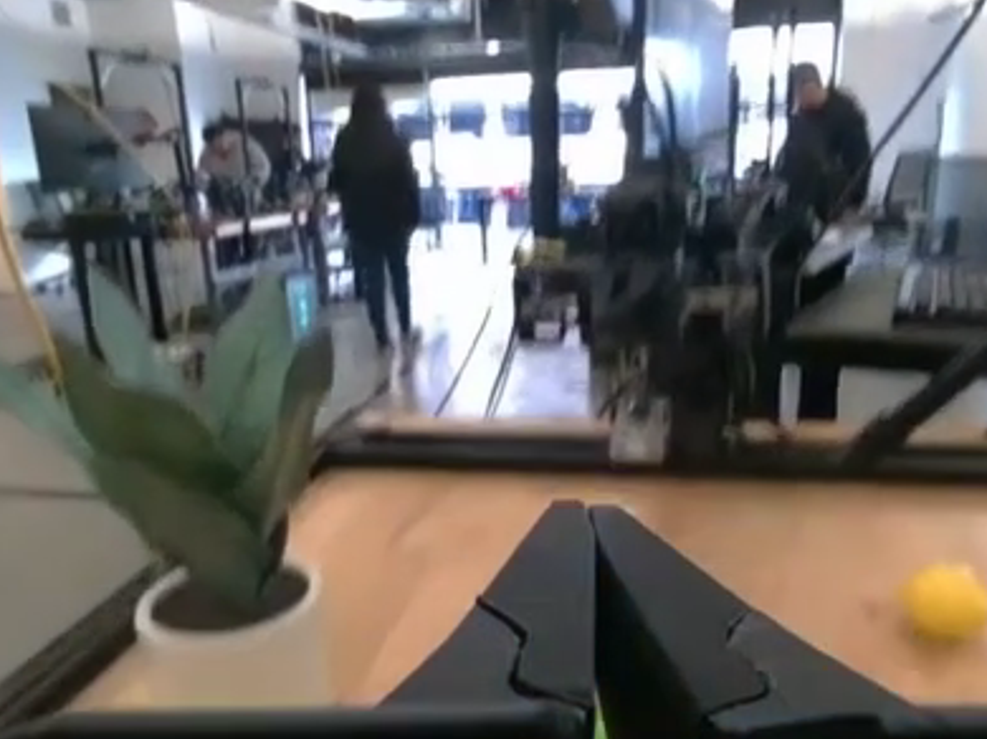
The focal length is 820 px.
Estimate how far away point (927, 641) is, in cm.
49.1
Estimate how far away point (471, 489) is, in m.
0.748
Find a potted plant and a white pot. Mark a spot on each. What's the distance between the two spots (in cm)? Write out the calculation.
Potted plant: at (191, 451), depth ≈ 35.0 cm
White pot: at (256, 664), depth ≈ 38.8 cm
Offset across the image ≈ 10.5 cm
Depth offset = 38.8 - 35.0 = 3.8 cm
Straight-line distance = sqrt(offset across the image^2 + depth offset^2) = sqrt(10.5^2 + 3.8^2) = 11.2 cm
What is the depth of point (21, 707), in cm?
43.9
